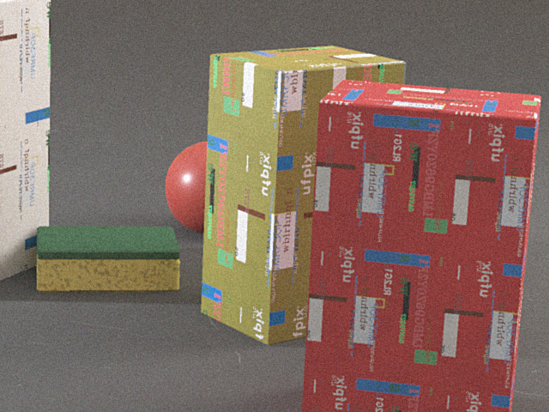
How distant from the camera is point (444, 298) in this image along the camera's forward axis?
0.679 m

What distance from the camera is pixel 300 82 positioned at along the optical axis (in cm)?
79.3

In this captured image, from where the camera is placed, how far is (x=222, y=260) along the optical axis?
84.7 centimetres

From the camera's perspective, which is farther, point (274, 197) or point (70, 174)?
point (70, 174)

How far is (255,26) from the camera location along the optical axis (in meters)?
2.118

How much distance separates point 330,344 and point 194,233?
355 millimetres

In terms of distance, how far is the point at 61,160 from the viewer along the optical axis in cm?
123.7

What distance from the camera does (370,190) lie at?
674 millimetres

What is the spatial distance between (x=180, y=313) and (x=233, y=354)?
73 mm

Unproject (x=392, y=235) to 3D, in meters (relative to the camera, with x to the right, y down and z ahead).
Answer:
(0.054, 0.014, 0.677)

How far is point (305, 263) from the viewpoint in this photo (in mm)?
825

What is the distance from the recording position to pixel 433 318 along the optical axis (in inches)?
26.87

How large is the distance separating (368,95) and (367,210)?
5.5 cm

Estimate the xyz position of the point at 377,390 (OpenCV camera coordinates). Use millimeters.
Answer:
(49, 87, 697)

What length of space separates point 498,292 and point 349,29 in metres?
1.487

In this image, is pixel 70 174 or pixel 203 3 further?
pixel 203 3

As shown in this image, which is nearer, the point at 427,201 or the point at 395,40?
the point at 427,201
